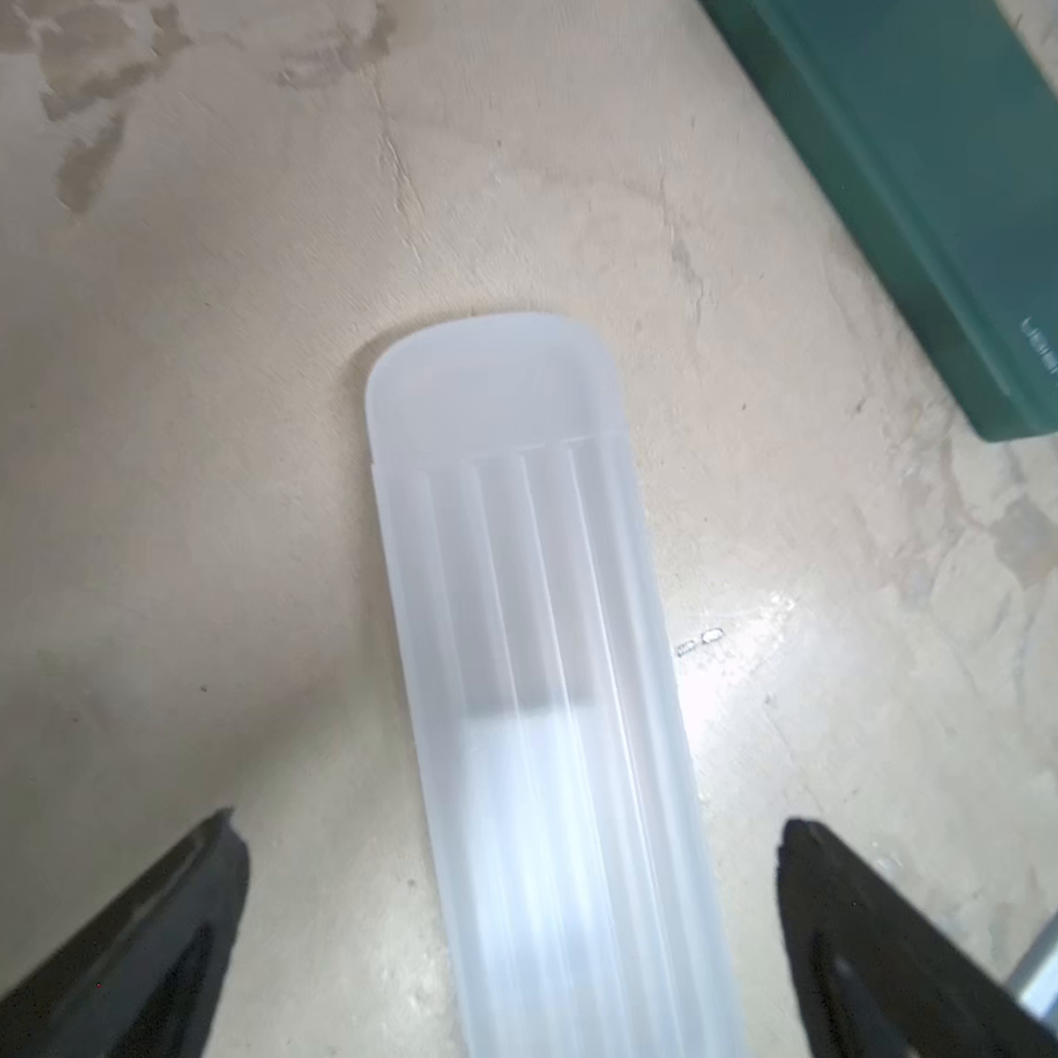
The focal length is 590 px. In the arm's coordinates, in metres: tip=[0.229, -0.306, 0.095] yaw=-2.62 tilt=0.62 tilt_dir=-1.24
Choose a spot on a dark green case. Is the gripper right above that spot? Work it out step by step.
Dark green case: at (924, 119)
Going straight down, the gripper lands at: (482, 738)
Gap right in the image: about 0.143 m
Gap up in the image: about 0.183 m
Image right, in the arm's axes = (cos(yaw), sin(yaw)) = (cos(-2.62), sin(-2.62)) = (-0.867, -0.498)
Image up, in the arm's axes = (-sin(yaw), cos(yaw)) = (0.498, -0.867)
Move = gap right * image right + gap up * image up = 0.143 * (-0.867, -0.498) + 0.183 * (0.498, -0.867) = (-0.033, -0.230) m
Goal = tip + move = (0.229, -0.306) + (-0.033, -0.230) = (0.196, -0.536) m
Length of the move = sqrt((-0.033)^2 + (-0.230)^2) = 0.232 m
Lined up (within 0.02 m)? 0.232 >= 0.02, so no
